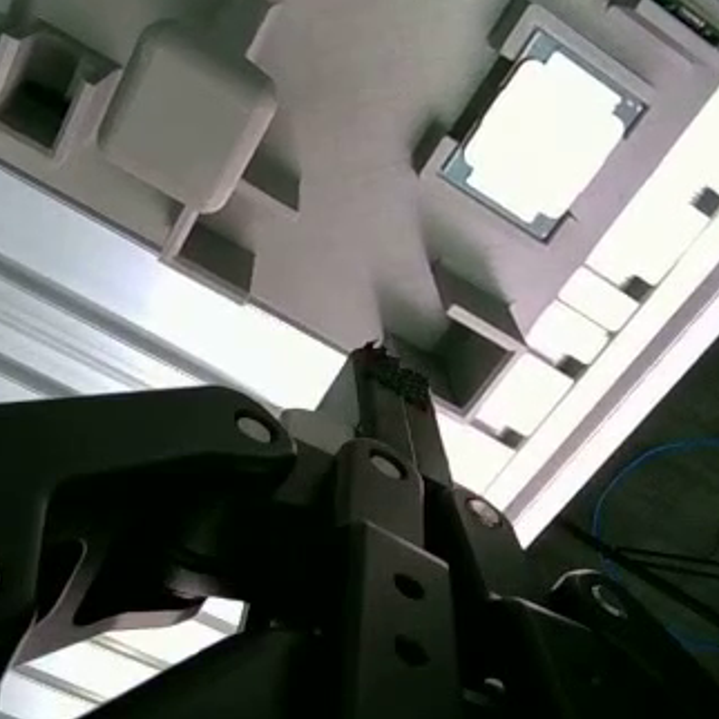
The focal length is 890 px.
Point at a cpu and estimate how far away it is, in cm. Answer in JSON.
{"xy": [550, 144], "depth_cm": 29.4}
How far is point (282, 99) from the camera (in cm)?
30.0
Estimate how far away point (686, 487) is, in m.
1.312
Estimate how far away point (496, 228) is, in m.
0.323
